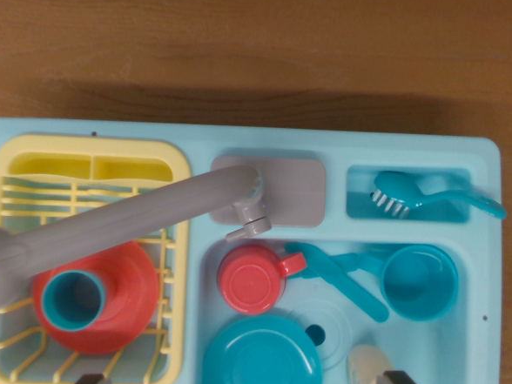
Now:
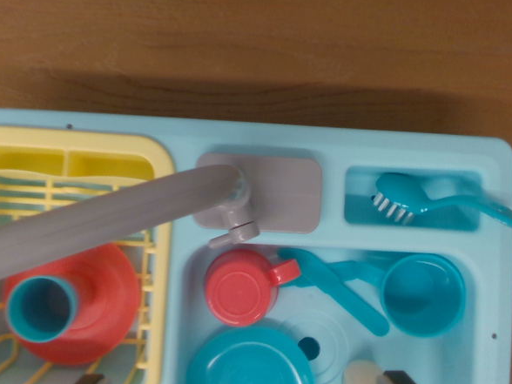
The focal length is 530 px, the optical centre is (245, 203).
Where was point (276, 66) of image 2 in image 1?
[279, 74]
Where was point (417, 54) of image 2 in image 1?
[409, 61]
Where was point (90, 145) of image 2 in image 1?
[114, 151]
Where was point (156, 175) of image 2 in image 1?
[174, 177]
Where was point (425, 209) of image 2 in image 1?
[420, 203]
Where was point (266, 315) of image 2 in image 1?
[276, 304]
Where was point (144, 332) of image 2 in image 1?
[163, 322]
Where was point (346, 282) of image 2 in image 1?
[348, 273]
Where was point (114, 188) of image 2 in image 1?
[134, 189]
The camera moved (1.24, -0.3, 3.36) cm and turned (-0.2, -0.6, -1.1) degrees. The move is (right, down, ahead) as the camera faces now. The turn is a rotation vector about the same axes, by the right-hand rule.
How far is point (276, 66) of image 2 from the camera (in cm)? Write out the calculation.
Match in image 1: (279, 74)
Lens distortion: small
Without the rotation = (279, 74) rotated by (0.2, 0.6, 1.1) degrees = (287, 73)
Shift in x = 287 − 276 = 11 px
Pixels from centre = 287 − 245 = 42 px
Depth = (focal length × move right − pixels from centre × move ahead) ÷ shift = (530 × 1.24 − 42 × 3.36) ÷ 11 = (657.2 − 141.12) ÷ 11 = 516.08 ÷ 11 = 46.9 cm
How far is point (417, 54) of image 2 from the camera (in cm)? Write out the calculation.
Match in image 1: (409, 61)
Lens distortion: small
Without the rotation = (409, 61) rotated by (0.2, 0.6, 1.1) degrees = (418, 62)
Shift in y = 62 − 54 = 8 px, too small to triangulate
Depth ≈ 46.4 cm
